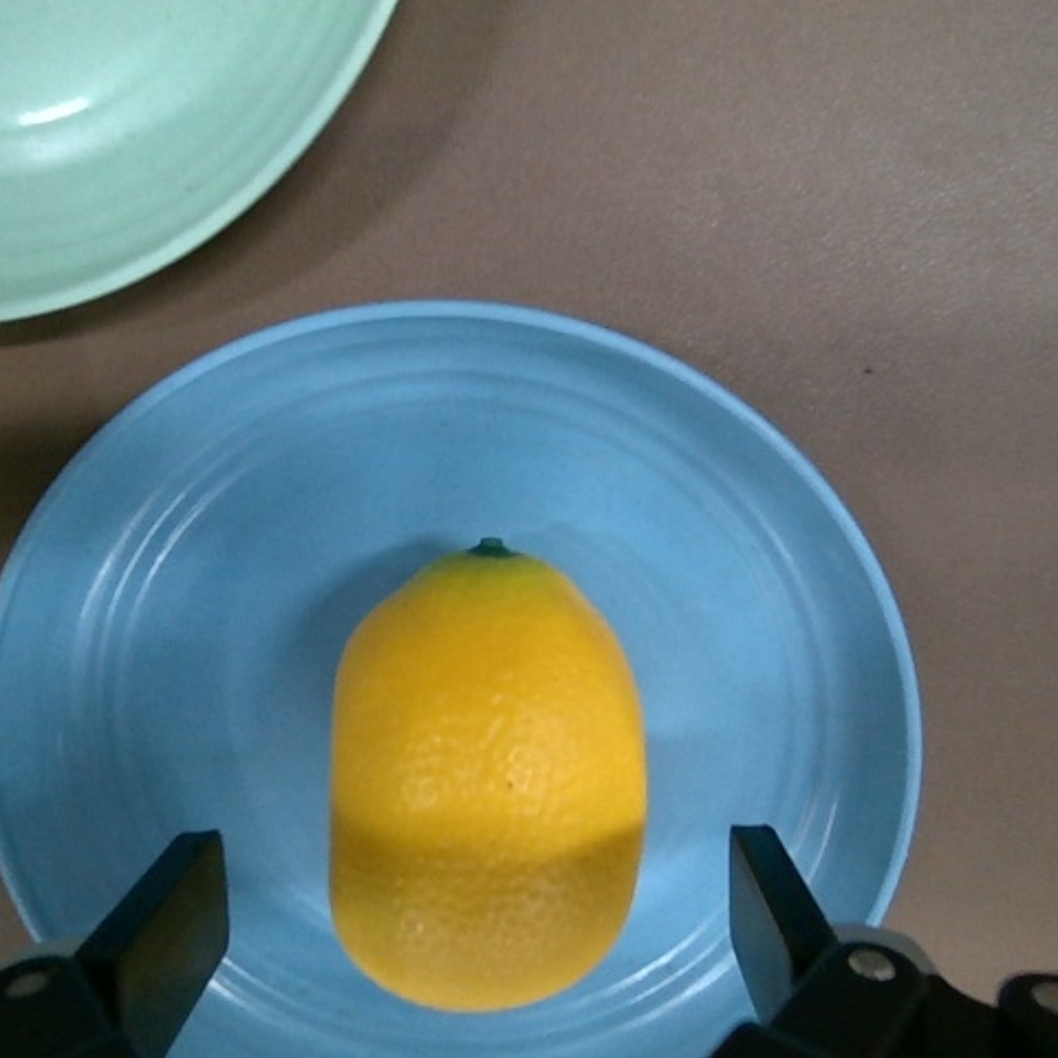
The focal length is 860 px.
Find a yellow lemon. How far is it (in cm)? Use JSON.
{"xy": [486, 761], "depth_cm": 13.7}
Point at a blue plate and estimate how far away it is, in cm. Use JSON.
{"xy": [133, 640], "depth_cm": 18.2}
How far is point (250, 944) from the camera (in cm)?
19.8
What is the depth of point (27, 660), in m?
0.174
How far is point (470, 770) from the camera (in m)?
0.137
